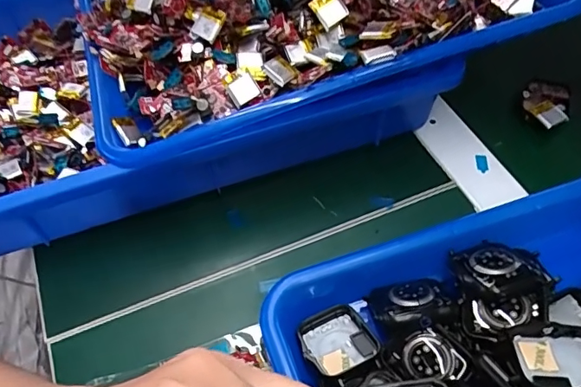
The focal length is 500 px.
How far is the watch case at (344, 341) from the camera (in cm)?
27.1
